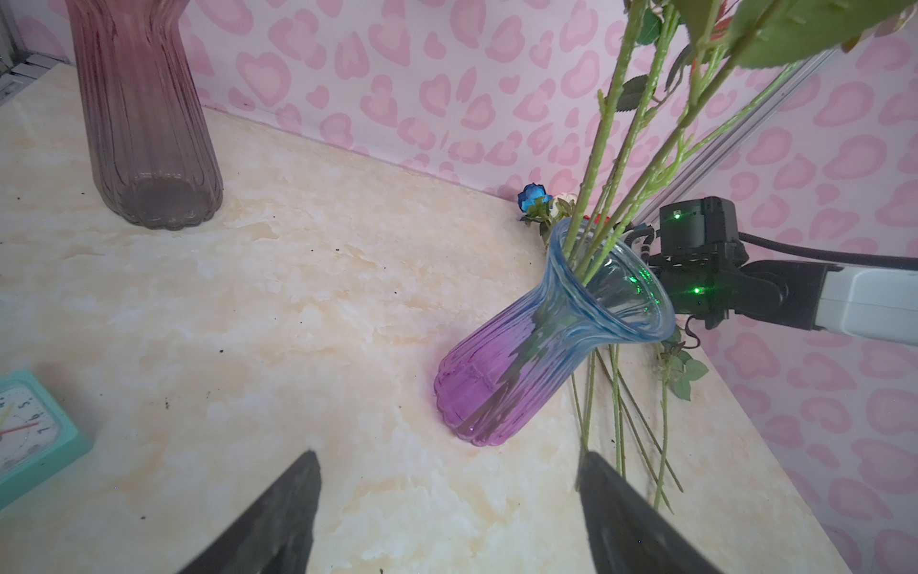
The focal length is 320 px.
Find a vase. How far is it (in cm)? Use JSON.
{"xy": [521, 368], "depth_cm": 26.6}
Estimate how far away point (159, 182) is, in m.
0.309
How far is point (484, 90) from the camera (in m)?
0.567
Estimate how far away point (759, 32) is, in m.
0.123
